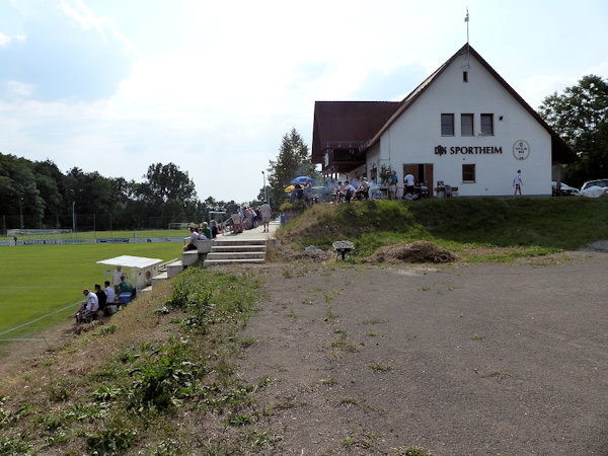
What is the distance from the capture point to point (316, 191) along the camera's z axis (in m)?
27.3

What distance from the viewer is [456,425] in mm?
4266

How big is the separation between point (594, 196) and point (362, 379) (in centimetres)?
2667

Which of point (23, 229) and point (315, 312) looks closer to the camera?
point (315, 312)

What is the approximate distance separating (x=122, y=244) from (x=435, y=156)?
119 feet

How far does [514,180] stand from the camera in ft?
86.4

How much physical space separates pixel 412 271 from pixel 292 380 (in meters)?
9.44

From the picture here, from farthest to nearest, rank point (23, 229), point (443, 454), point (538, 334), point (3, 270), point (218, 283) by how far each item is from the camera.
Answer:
point (23, 229) → point (3, 270) → point (218, 283) → point (538, 334) → point (443, 454)

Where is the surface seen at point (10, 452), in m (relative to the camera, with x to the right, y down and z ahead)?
(-2.69, 2.06, 4.09)

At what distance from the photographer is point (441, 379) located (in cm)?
533

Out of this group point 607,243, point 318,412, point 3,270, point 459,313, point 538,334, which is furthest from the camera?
point 3,270

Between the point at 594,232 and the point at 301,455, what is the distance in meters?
20.0

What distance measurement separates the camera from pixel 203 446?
4.04m

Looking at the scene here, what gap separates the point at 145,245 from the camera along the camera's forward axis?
45.4m

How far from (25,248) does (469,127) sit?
4311 cm

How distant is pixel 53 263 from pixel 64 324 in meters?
17.9

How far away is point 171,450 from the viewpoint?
13.0 feet

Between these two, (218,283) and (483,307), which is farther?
(218,283)

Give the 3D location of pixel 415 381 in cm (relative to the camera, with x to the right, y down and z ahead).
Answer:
(133, 183, 531)

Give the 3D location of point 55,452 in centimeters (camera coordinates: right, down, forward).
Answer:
(-230, 207, 411)

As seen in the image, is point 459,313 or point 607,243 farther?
point 607,243

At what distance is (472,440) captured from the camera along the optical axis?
13.1 feet

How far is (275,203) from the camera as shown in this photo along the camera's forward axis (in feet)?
197
